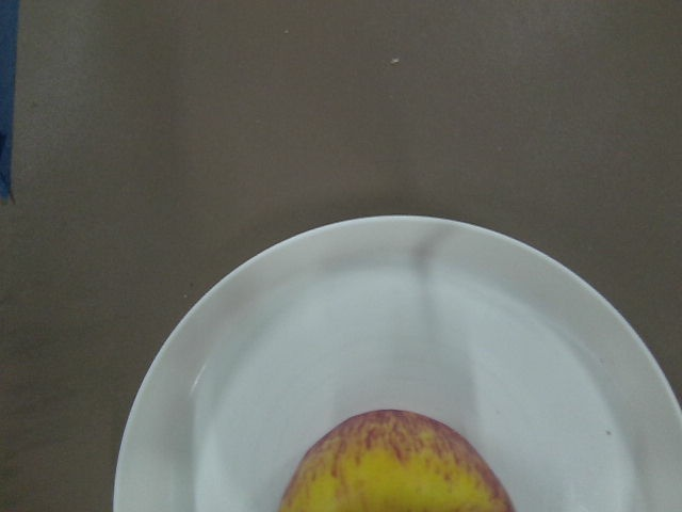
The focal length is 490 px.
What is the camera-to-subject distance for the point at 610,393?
16.2 cm

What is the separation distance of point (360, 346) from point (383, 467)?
0.06 metres

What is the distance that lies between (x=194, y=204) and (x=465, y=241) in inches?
4.06

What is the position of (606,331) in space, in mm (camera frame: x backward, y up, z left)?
(-160, -24, -86)

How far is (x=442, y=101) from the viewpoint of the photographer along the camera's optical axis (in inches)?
7.53

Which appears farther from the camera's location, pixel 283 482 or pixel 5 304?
pixel 5 304

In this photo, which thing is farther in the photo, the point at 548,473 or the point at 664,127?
the point at 664,127

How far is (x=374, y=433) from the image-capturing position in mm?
131

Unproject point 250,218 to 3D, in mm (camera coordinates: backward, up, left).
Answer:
(-190, 15, 35)

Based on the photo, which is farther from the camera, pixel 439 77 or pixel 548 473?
pixel 439 77

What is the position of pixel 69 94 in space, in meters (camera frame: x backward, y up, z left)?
(-0.201, 0.067, 0.111)

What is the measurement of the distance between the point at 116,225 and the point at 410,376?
126 millimetres

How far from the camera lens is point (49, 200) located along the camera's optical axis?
0.20 metres

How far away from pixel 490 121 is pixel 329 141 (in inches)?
2.44

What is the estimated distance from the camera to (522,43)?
19.3 cm

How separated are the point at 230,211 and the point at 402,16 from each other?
4.08 inches

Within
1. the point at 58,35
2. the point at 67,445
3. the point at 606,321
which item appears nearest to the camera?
the point at 606,321

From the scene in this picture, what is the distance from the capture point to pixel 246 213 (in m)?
0.19

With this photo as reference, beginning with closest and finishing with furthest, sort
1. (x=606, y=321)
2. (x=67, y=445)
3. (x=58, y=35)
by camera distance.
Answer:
1. (x=606, y=321)
2. (x=67, y=445)
3. (x=58, y=35)

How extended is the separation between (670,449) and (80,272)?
215 mm

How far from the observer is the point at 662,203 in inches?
7.13

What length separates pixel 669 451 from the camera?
0.15 metres

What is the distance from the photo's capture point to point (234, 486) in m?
0.17
